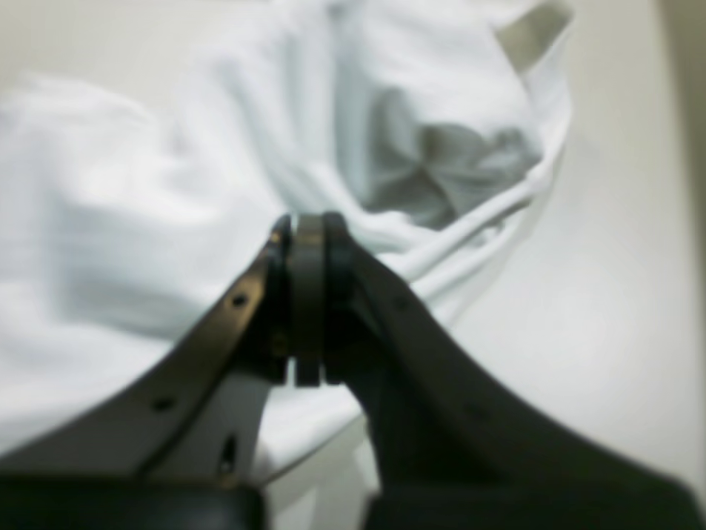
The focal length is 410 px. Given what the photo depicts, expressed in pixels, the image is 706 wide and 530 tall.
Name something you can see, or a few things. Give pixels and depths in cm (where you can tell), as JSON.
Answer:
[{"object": "table", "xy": [581, 310], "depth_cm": 20.6}, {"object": "crumpled t-shirt", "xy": [27, 244]}]

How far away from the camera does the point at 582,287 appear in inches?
8.35

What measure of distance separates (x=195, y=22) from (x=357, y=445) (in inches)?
14.84

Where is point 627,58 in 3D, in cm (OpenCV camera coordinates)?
(18.5, -14.0, 29.2)

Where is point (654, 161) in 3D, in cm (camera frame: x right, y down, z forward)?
(17.1, -5.9, 24.8)

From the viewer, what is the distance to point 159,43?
34.4 cm

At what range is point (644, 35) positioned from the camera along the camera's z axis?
0.993 feet

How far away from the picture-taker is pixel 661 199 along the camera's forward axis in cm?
23.6

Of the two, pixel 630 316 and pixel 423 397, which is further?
pixel 630 316

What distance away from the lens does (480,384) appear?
0.06 m

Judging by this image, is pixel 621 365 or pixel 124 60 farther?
pixel 124 60

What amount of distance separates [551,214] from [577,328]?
6.6 centimetres

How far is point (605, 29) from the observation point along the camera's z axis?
0.31m

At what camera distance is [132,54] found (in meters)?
0.34

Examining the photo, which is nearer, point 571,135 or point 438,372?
point 438,372

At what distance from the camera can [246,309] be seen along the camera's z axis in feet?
0.26

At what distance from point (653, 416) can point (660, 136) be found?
168mm

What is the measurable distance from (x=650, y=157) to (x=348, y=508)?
25.2 centimetres
